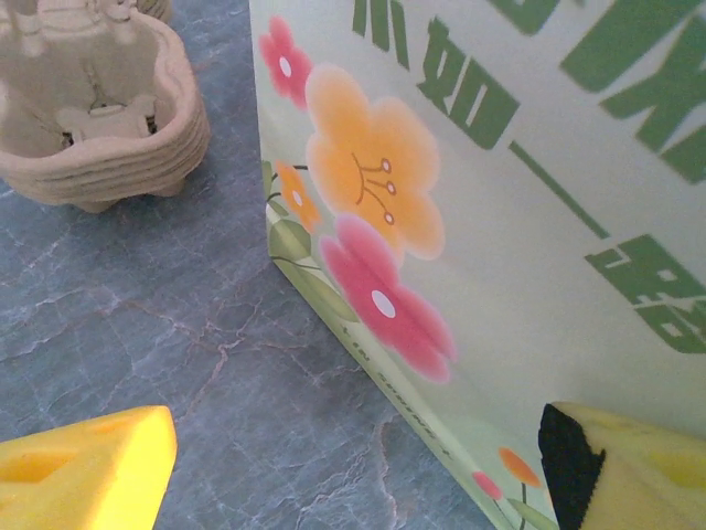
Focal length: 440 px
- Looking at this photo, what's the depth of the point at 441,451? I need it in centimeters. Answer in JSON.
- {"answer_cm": 20.1}
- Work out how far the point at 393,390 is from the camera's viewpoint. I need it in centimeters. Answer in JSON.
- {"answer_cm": 21.3}
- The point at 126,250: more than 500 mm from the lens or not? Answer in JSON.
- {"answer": false}
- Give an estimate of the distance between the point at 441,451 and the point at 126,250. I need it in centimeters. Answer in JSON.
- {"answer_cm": 20.5}
